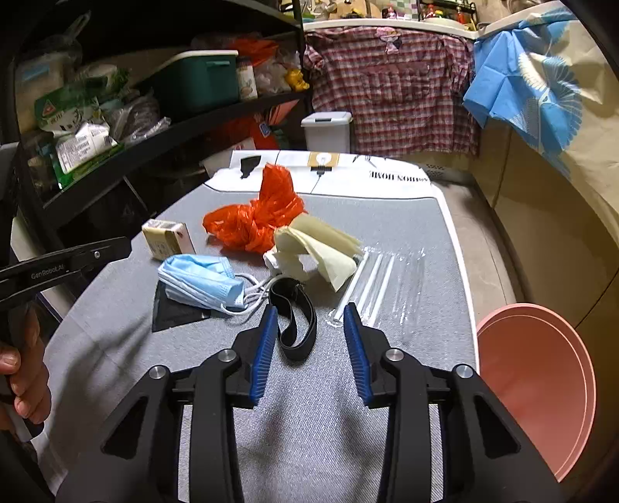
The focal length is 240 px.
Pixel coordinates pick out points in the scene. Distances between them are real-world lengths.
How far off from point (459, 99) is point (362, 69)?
0.46 m

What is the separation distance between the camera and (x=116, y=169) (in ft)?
0.86

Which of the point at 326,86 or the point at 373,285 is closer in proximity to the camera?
the point at 373,285

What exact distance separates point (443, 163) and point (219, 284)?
1.20 metres

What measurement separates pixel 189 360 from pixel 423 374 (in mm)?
188

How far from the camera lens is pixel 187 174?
0.53m

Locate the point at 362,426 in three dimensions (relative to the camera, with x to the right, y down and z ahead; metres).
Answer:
(0.035, 0.116, 0.125)

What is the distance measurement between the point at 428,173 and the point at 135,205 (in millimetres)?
1249

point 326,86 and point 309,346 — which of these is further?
point 326,86

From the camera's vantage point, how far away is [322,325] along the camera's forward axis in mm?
194

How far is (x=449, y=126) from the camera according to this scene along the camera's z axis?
825 mm

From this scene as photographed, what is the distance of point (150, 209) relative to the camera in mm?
505

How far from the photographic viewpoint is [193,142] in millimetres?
587

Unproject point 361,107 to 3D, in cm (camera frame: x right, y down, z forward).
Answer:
(24.0, -67.2, 92.8)

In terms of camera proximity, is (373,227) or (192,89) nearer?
(373,227)

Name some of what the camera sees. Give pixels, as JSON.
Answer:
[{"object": "black band", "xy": [295, 321]}]

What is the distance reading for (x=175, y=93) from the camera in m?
0.39

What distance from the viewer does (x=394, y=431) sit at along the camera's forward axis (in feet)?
0.15
